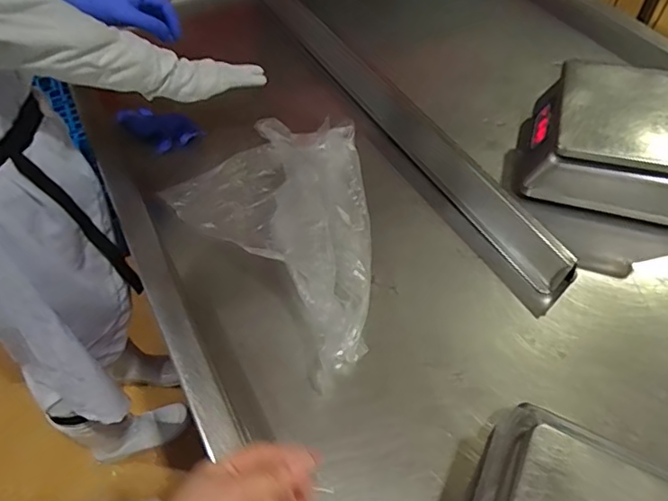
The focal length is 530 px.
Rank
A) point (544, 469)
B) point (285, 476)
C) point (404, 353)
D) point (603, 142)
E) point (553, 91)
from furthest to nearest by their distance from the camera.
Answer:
point (553, 91), point (603, 142), point (404, 353), point (544, 469), point (285, 476)

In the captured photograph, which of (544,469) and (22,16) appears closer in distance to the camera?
(544,469)

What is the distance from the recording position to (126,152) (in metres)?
0.877

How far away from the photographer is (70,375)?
0.798 meters

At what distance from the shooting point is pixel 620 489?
1.403ft

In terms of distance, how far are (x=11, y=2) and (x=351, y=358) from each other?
53.8 centimetres

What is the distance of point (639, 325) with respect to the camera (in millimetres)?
685

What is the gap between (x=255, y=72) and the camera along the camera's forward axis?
0.867 m

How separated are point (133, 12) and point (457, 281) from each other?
0.665 m

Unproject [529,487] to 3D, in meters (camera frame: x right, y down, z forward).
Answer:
(0.156, 0.190, 0.417)

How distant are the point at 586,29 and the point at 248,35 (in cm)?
72.7

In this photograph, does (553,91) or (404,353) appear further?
(553,91)

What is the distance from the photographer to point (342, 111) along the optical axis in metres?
0.987

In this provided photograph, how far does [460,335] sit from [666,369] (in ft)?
0.812

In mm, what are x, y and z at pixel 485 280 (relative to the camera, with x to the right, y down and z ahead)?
(211, 42, 740)

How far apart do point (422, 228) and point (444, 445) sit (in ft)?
1.077

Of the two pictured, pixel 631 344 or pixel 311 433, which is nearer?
pixel 311 433

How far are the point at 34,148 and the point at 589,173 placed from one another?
771 mm

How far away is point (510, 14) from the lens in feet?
4.012

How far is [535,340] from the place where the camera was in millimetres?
668

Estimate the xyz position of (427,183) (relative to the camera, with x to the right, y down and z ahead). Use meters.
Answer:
(0.148, -0.106, 0.852)

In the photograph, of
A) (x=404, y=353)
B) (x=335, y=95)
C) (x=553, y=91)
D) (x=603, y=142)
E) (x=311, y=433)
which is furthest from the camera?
(x=335, y=95)

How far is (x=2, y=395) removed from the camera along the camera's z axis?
145.4 centimetres
